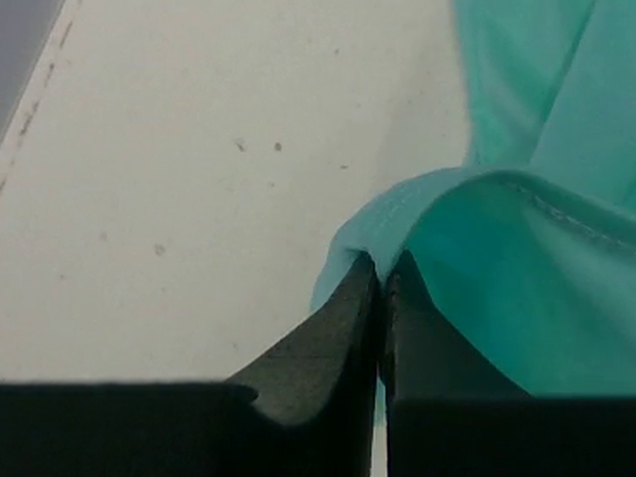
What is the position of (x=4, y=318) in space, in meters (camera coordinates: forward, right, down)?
(0.528, -0.224, 0.057)

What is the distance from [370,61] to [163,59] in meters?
0.152

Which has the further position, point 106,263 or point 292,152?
point 106,263

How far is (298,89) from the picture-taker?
0.433 meters

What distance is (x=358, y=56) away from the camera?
416 millimetres

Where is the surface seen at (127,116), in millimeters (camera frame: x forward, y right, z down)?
(487, -131, -86)

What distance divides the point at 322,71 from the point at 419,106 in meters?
0.069

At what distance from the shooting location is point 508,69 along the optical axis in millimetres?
356

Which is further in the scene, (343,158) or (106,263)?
(106,263)

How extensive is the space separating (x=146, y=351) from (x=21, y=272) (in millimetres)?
120

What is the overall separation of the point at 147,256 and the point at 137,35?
155 mm

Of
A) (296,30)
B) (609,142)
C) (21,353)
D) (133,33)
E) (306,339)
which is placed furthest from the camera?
(21,353)

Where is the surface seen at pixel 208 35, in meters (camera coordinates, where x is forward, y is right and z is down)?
(0.460, -0.073, -0.137)

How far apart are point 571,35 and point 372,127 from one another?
0.430 ft

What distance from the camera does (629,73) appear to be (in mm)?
304

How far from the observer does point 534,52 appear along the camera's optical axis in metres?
0.349

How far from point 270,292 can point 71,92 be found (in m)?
0.213

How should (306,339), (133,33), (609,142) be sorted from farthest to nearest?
1. (133,33)
2. (609,142)
3. (306,339)

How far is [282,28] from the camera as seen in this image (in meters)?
0.438

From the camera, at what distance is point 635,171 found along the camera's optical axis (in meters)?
0.302

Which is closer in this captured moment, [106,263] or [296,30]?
[296,30]

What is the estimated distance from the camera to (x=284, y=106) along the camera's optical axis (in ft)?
1.434

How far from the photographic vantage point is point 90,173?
499mm
